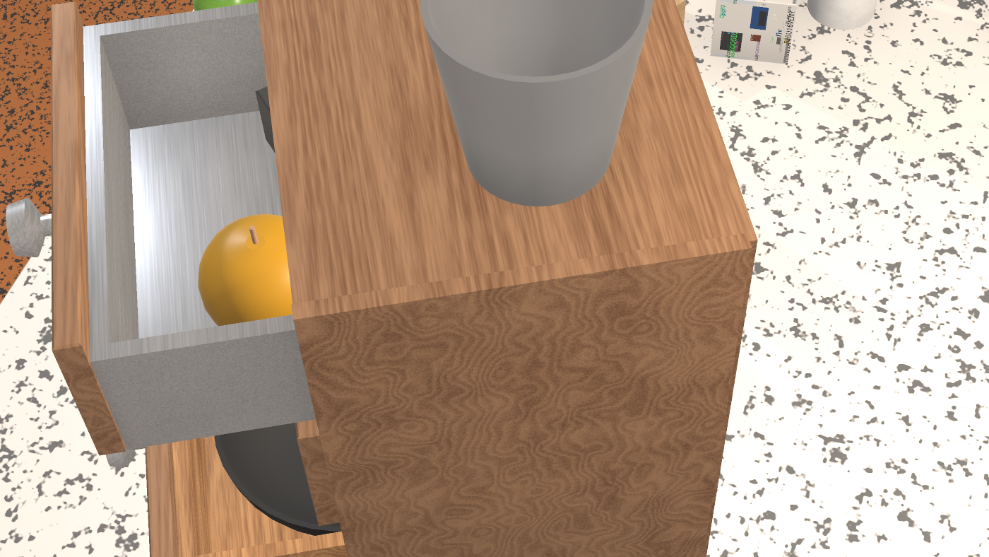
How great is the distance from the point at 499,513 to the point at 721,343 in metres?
0.159

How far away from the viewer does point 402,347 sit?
2.175 feet

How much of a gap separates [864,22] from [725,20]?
141 millimetres

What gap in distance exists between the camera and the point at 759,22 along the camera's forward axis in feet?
4.438

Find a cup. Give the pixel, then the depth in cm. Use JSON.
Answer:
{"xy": [537, 116], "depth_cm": 60.7}

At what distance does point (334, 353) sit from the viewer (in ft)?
2.159

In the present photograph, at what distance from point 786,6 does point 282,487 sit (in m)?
0.661

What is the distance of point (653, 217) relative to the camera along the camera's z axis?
2.169ft

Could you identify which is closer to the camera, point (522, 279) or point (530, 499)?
point (522, 279)

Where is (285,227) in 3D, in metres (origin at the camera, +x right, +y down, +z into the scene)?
(-0.087, -0.021, 0.664)

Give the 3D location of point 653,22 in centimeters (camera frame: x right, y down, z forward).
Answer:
(7.3, -11.7, 73.0)

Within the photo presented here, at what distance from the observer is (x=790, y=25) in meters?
1.349

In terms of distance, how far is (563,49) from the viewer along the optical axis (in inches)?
26.75

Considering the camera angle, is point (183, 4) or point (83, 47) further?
point (183, 4)

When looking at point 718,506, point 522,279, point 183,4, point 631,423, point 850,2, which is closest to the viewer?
point 522,279

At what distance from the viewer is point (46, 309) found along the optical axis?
4.108ft

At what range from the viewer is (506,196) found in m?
0.666

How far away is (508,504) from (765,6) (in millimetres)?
685
